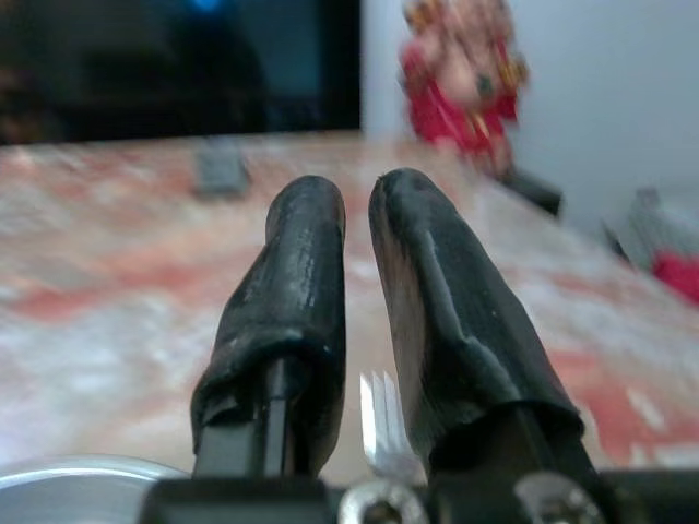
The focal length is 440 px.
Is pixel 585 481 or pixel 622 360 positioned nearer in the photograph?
pixel 585 481

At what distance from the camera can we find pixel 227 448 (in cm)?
6.5

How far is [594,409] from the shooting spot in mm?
237

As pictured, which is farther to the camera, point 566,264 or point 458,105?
point 458,105

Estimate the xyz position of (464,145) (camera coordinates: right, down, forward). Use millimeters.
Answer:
(313, -283, 1107)

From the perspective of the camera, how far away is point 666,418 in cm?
23.2

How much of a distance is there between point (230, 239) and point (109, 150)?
496 millimetres

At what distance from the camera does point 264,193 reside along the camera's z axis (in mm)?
539

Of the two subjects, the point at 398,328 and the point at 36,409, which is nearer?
the point at 398,328

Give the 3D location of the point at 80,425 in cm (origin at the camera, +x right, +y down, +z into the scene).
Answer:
(-13.4, 8.6, 22.5)

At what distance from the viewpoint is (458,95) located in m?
1.071

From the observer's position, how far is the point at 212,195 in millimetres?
530

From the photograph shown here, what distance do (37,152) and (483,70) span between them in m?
0.957

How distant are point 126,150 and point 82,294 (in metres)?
0.525

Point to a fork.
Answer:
[381, 419]

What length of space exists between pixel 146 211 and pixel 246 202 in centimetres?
10.9

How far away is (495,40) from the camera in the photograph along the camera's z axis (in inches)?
42.13

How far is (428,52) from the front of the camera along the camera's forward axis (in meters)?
1.012
